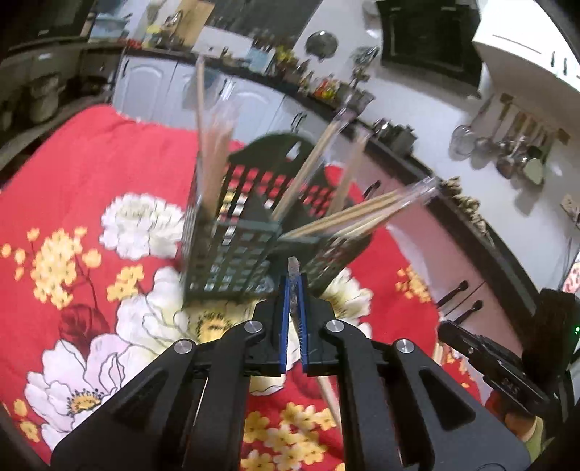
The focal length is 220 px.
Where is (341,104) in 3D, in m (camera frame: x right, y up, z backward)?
(0.326, 0.791, -1.221)

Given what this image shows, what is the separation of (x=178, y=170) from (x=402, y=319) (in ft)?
1.459

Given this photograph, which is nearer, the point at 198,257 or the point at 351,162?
the point at 198,257

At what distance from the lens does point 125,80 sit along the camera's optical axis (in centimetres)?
93.9

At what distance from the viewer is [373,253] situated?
412 mm

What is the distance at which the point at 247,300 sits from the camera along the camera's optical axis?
0.224 meters

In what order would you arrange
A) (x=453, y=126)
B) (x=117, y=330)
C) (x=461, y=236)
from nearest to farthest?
1. (x=117, y=330)
2. (x=461, y=236)
3. (x=453, y=126)

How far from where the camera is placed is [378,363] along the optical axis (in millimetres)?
64

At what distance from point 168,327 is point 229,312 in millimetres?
63

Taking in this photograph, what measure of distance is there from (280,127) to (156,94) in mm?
931

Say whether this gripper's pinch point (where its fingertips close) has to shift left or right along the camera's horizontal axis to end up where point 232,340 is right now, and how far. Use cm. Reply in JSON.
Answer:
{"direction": "left", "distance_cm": 2.0}

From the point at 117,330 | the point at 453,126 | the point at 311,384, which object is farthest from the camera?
the point at 453,126

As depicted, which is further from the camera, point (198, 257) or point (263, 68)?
point (263, 68)

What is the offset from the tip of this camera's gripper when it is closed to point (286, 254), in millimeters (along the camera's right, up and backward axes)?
(-3, 14, -64)

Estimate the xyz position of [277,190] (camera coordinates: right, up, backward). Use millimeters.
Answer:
(-12, 43, -231)

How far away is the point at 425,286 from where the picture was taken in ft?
1.352

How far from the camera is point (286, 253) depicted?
0.193m

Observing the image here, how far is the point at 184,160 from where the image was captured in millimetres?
363

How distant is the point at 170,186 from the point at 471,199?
95.1 centimetres

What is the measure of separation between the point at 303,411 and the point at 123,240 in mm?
254

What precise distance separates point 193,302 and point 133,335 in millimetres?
70

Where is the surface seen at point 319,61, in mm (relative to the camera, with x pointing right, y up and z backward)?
(288, 1622, -1677)

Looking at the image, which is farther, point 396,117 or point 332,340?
point 396,117

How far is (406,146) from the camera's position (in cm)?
105.7

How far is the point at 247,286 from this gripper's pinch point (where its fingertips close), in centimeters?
9.1

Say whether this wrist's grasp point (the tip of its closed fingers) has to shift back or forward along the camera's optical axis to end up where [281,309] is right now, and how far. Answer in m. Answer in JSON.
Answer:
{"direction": "back", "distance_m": 0.041}

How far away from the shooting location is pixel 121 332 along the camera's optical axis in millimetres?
134
